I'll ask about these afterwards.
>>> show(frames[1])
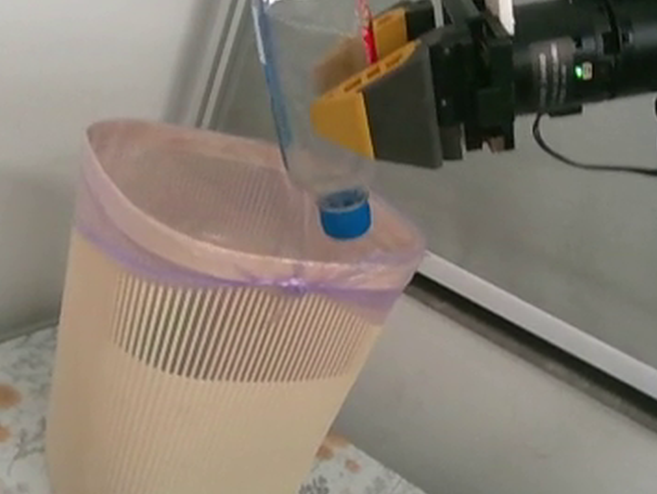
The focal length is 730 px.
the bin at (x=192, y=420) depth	51.6 cm
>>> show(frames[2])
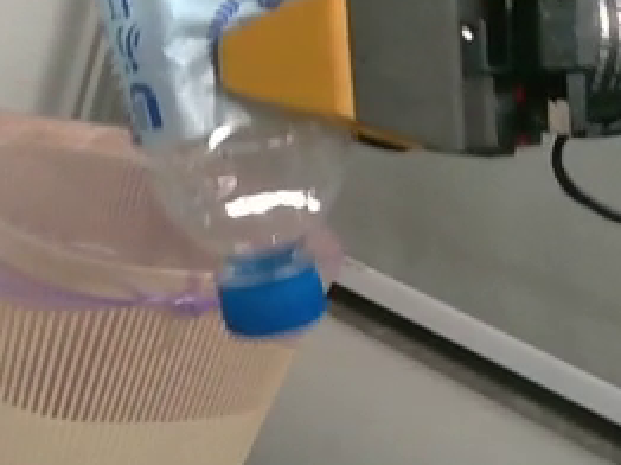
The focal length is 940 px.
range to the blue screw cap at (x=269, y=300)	28.0 cm
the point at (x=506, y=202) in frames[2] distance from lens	84.0 cm
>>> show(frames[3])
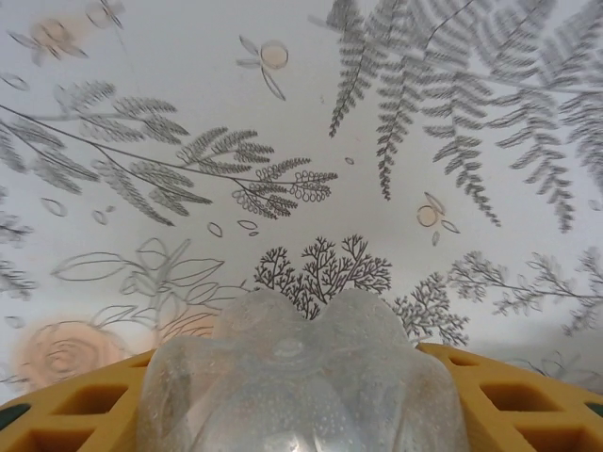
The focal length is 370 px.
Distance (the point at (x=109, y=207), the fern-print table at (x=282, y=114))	6.1 cm
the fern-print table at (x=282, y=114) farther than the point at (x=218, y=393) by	5.0 cm
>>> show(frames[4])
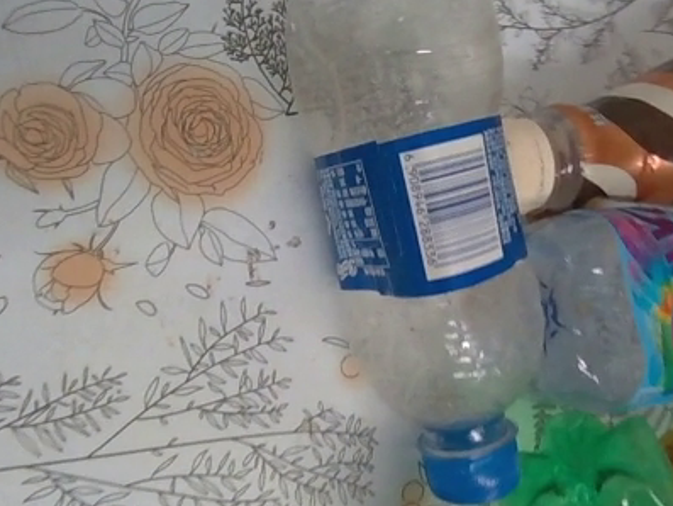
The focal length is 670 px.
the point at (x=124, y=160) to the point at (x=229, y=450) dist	9.1 cm
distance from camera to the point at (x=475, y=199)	17.5 cm
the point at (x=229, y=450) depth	20.1 cm
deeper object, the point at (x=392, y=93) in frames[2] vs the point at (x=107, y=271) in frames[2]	the point at (x=107, y=271) in frames[2]
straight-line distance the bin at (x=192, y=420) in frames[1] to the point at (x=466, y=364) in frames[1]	46.7 cm
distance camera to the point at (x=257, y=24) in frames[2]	25.2 cm
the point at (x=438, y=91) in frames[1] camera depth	35.5 cm
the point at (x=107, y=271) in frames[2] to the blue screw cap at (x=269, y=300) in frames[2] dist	21.6 cm
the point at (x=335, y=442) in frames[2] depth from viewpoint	97.2 cm
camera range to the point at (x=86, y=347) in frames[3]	11.5 cm
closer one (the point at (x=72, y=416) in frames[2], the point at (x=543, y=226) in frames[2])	the point at (x=72, y=416) in frames[2]
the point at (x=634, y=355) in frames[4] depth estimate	20.7 cm
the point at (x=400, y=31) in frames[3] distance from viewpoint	12.2 cm
